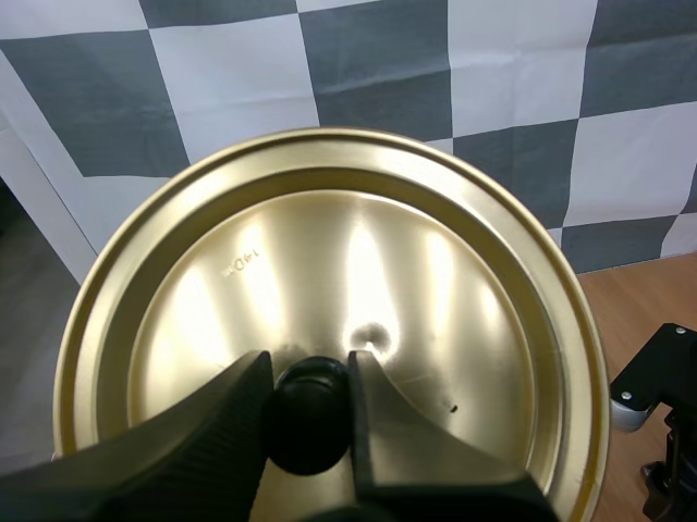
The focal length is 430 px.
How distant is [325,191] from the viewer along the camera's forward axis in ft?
0.51

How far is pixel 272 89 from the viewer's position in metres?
0.47

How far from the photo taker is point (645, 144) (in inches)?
20.80

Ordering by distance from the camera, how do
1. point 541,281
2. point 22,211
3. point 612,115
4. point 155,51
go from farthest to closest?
point 22,211, point 612,115, point 155,51, point 541,281

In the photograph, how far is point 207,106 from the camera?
0.47 meters

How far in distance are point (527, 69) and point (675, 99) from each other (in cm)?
19.0

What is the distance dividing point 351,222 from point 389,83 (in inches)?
14.79

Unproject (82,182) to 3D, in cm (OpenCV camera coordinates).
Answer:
(-33.9, -9.7, 51.9)

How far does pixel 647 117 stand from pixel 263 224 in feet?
1.81

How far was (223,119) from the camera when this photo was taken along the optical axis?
478 mm

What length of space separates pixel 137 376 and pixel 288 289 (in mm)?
63

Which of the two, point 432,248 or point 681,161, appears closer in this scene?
point 432,248

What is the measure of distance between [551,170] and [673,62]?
0.17 meters

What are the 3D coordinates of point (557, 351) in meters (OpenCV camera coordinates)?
(0.066, 0.030, 0.139)

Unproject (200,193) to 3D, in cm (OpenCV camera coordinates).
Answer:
(-5.6, -2.4, 15.2)

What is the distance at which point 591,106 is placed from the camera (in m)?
0.50

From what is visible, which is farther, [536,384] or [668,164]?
[668,164]

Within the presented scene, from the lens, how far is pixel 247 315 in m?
0.15

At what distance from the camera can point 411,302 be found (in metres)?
0.15

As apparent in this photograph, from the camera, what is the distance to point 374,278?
150mm

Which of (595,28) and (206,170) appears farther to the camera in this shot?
(595,28)

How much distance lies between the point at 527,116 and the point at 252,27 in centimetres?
32.9

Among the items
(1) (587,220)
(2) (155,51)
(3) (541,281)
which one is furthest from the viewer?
(1) (587,220)
